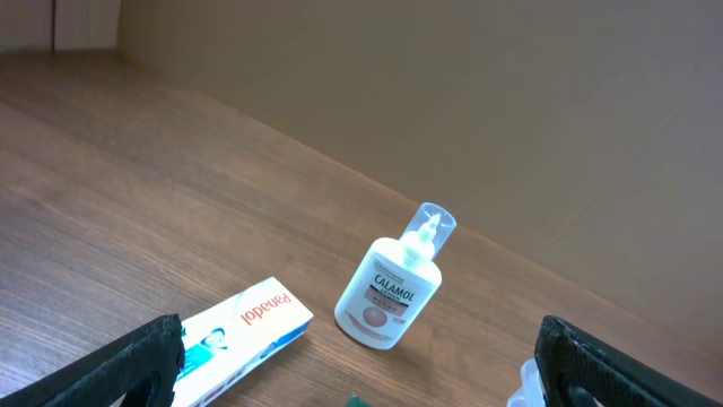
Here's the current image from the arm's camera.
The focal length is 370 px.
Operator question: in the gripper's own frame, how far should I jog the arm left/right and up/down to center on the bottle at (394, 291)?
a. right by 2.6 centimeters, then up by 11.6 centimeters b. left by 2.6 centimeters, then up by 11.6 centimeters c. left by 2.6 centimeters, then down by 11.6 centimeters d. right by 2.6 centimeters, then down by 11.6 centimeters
d. right by 2.6 centimeters, then down by 11.6 centimeters
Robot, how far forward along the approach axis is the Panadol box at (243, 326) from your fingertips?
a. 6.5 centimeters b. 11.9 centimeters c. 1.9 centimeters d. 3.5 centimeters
b. 11.9 centimeters
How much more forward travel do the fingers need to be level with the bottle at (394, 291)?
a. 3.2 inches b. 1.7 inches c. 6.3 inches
c. 6.3 inches
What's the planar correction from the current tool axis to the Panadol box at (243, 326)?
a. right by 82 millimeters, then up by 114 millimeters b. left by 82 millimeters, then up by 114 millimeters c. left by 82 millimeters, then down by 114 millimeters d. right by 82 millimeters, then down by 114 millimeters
c. left by 82 millimeters, then down by 114 millimeters
